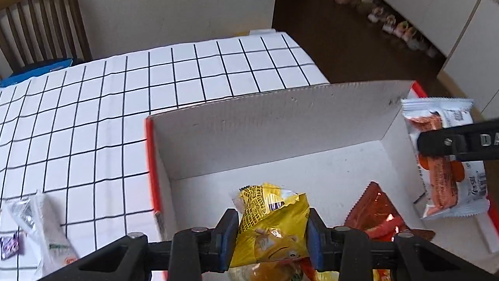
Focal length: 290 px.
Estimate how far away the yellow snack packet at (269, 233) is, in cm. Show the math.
Real size ≈ 3.9 cm
Opposite edges: (269, 261), (271, 184)
Size in pixels = sqrt((271 - 269)^2 + (261 - 184)^2) = 77 px
Distance from the camera = focal length * real size / size in pixels = 290 * 3.9 / 77 = 14.7 cm
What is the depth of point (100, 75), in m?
0.399
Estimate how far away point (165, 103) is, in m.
0.380
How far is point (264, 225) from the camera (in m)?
0.137
